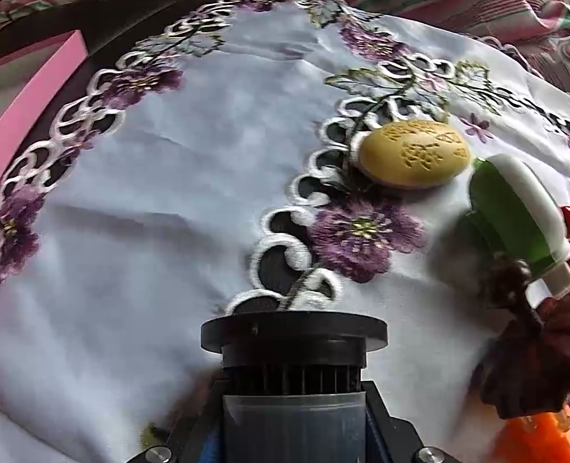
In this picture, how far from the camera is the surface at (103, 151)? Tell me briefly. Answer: Close to 18.3 centimeters.
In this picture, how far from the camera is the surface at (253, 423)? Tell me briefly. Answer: Close to 7.9 centimeters.
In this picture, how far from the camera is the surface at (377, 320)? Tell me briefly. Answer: Close to 9.2 centimeters.
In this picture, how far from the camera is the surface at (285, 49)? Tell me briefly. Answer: Close to 25.5 centimeters.
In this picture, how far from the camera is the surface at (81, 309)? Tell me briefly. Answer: Close to 13.1 centimeters.
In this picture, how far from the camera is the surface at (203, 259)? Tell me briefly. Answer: Close to 14.9 centimeters.
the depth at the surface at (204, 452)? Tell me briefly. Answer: About 7.2 centimeters.
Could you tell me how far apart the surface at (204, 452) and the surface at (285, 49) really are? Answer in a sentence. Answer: My estimate is 27.5 centimeters.
